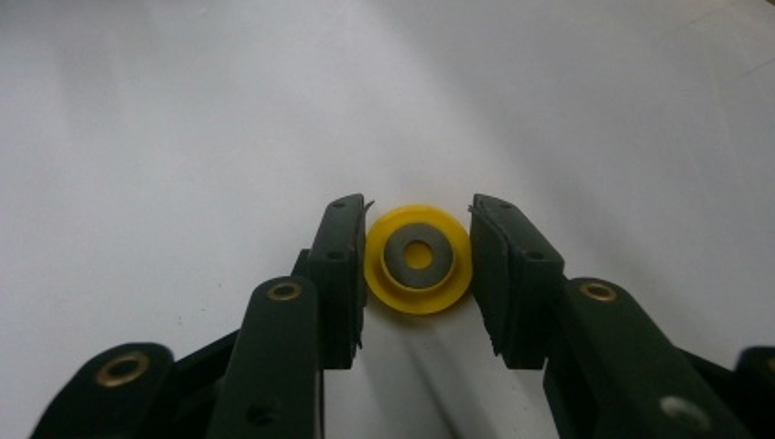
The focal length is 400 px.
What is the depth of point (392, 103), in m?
0.141
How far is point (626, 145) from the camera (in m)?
0.131
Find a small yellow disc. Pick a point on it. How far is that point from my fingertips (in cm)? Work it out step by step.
Where the fingertips would meet: pixel (418, 242), depth ~ 11.2 cm
Small yellow disc: pixel (403, 295), depth ~ 8.8 cm
Ahead = object depth - fingertip depth = 8.8 - 11.2 = -2.4 cm
Right of the fingertips ~ -0.5 cm
Down from the fingertips ~ 1.0 cm
Straight-line distance = sqrt(ahead**2 + right**2 + down**2) = sqrt((-2.4)**2 + (-0.5)**2 + 1.0**2) = 2.6 cm
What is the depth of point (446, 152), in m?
0.130
